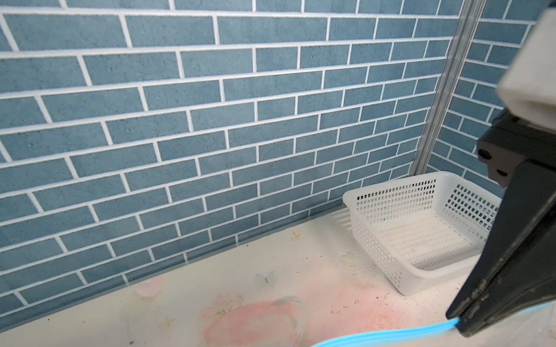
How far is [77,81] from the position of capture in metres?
0.397

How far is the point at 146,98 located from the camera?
0.443 m

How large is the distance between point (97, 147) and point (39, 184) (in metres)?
0.094

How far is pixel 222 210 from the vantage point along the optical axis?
1.957 feet

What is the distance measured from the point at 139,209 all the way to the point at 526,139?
1.769 ft

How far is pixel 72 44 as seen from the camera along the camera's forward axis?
15.05 inches

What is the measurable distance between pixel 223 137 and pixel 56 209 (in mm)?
289

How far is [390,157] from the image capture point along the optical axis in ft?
2.686

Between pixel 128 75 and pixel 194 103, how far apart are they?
9.8 cm

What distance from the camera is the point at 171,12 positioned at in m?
0.421

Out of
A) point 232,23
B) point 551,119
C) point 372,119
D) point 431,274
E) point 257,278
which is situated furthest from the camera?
point 372,119

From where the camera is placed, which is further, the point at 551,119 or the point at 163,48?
the point at 163,48

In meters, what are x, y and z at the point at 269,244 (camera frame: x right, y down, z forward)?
(-0.020, 0.163, 0.620)

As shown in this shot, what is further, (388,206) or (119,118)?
(388,206)

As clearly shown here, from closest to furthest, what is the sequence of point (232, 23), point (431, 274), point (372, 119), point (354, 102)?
point (431, 274)
point (232, 23)
point (354, 102)
point (372, 119)

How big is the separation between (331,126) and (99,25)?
45.2 cm

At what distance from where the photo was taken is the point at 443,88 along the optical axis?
78.1 cm

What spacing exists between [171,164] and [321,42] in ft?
1.165

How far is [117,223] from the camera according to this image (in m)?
0.493

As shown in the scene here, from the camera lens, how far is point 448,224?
2.227ft

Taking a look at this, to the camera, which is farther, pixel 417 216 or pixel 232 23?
pixel 417 216

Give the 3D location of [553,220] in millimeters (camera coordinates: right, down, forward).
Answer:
(104, 17, 95)

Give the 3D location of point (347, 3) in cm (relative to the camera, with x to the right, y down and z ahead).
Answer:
(13.3, -28.9, 54.9)
